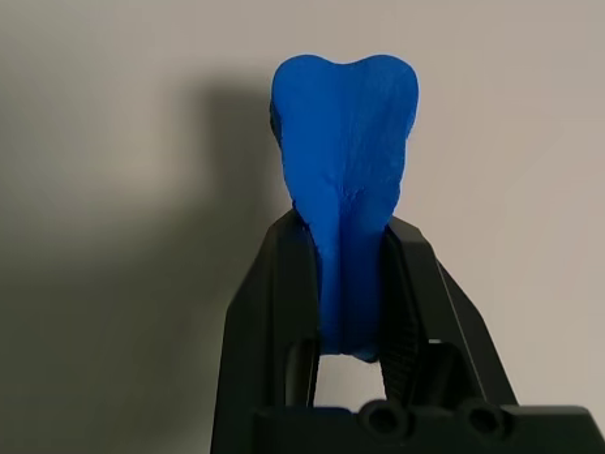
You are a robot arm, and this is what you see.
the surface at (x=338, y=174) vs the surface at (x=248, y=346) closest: The surface at (x=248, y=346).
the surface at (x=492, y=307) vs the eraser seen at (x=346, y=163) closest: The eraser seen at (x=346, y=163).
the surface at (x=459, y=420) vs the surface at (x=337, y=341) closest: The surface at (x=459, y=420).
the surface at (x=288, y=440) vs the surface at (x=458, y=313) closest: The surface at (x=288, y=440).
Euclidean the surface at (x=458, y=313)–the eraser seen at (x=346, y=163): 44 millimeters.
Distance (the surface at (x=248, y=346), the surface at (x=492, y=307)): 135 millimeters.
